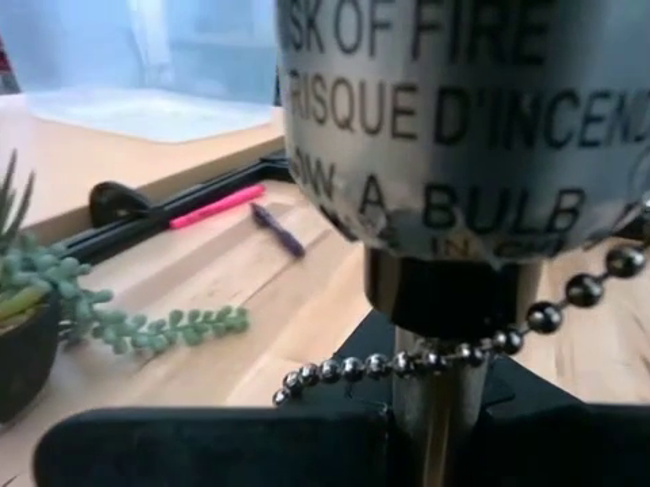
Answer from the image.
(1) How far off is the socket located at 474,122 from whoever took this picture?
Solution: ~4.7cm
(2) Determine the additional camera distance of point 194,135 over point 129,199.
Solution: ~30.0cm
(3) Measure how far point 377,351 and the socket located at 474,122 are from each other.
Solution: ~4.4cm
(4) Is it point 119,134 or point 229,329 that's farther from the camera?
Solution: Point 119,134
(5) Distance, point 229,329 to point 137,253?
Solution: ~15.0cm
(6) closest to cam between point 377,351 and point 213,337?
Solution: Point 377,351
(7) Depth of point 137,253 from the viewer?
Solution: ~40.4cm
